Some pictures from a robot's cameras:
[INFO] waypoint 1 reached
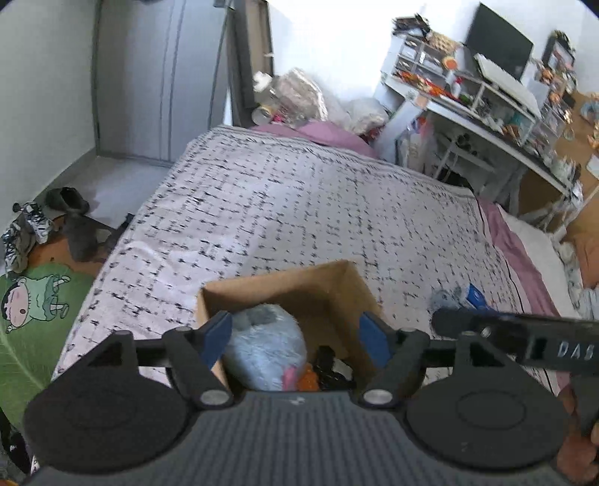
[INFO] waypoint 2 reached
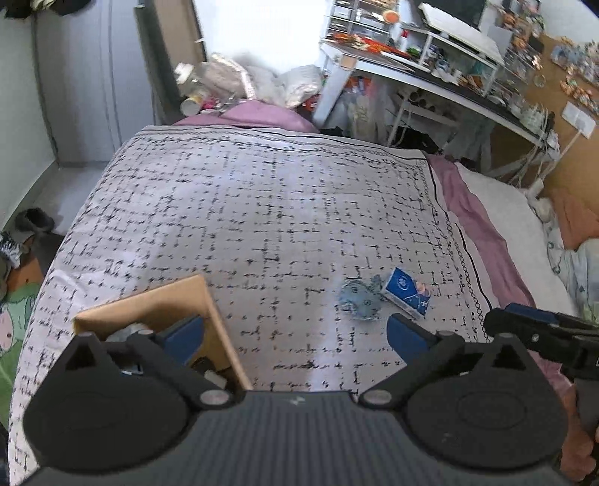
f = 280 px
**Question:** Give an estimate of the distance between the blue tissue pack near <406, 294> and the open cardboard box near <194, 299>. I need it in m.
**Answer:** 0.27

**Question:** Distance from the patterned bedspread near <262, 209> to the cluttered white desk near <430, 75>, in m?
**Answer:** 0.70

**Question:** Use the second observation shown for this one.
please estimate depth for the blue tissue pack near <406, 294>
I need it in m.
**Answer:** 0.37

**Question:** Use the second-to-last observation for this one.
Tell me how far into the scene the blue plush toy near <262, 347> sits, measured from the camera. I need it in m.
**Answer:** 0.21

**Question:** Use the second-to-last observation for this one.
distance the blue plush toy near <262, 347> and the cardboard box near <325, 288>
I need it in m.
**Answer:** 0.11

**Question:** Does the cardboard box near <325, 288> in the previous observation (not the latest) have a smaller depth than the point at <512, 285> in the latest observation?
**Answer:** yes

